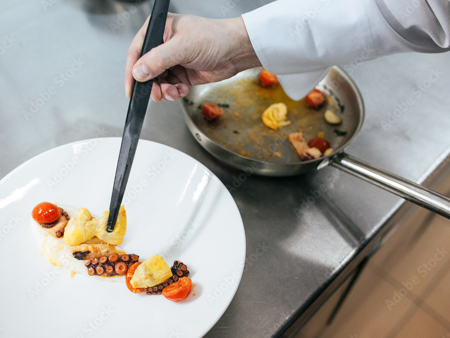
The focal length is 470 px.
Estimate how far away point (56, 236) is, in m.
0.51
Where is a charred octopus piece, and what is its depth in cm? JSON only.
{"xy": [111, 264], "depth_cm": 49.7}
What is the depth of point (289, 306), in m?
0.53
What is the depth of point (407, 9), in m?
0.53
